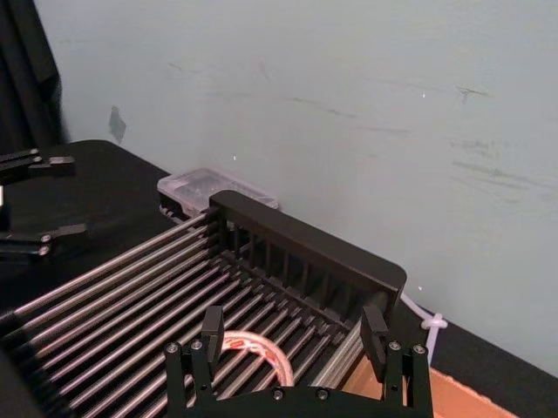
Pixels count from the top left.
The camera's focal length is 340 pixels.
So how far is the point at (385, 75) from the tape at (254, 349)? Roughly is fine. 27 cm
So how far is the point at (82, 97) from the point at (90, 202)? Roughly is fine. 36 cm
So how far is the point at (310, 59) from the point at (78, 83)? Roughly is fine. 61 cm
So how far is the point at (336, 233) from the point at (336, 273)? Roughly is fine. 13 cm
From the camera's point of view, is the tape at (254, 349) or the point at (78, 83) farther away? the point at (78, 83)
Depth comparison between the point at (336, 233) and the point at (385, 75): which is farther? the point at (336, 233)
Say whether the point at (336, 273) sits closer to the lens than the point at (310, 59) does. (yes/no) yes
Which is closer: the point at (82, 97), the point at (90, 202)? the point at (90, 202)
